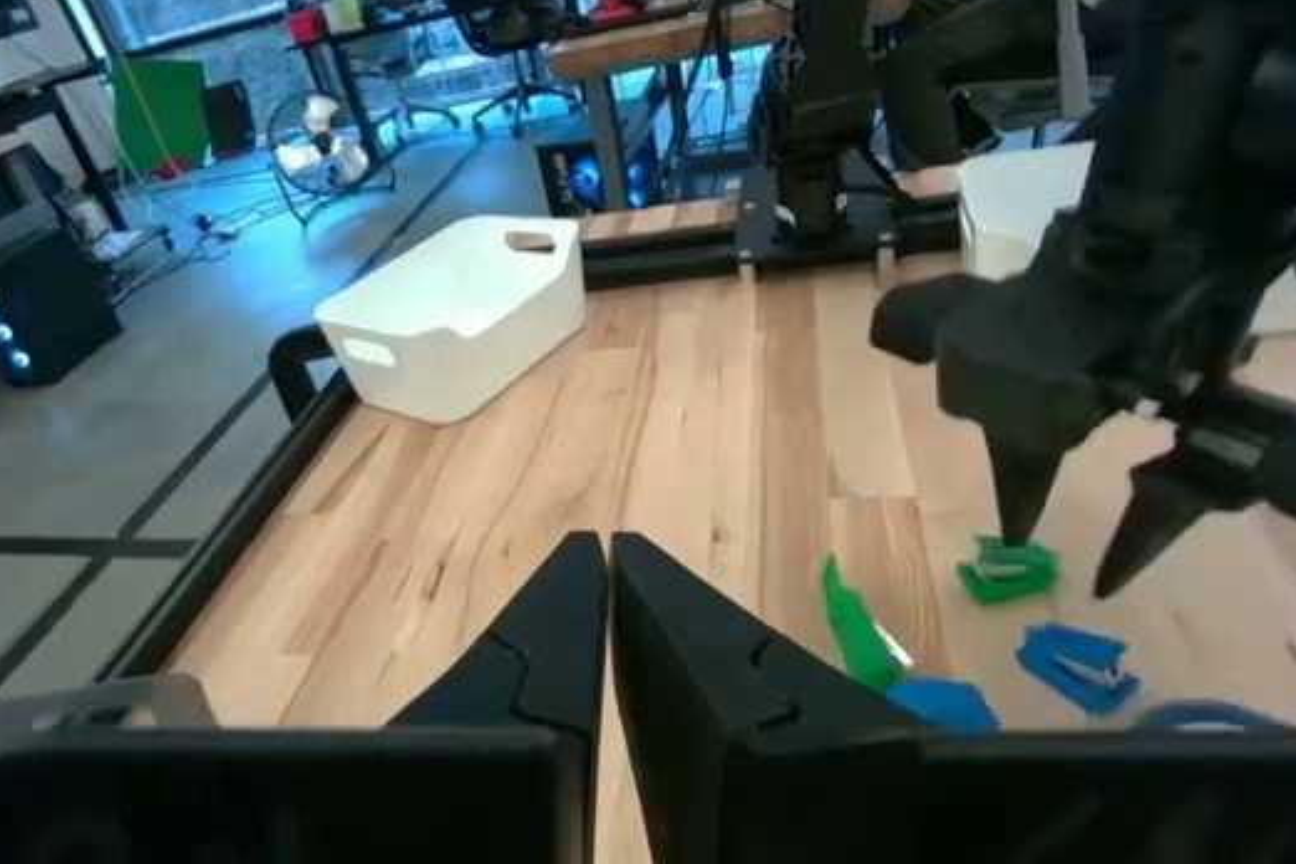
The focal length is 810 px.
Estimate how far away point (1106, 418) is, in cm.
24.4
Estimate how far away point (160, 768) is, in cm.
3.5
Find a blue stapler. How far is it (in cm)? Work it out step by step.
Position in the image: (1066, 654)
Edge pixels: (1062, 693), (1097, 636)
Span in pixels = sqrt((1097 - 1062)**2 + (693 - 636)**2) = 67 px
Physical span ~ 2.7 cm
Distance from the camera = focal length * physical span / span in pixels = 810 * 2.7 / 67 = 32.6 cm
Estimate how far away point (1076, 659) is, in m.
0.30
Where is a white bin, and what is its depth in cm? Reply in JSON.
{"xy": [470, 294], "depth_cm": 72.3}
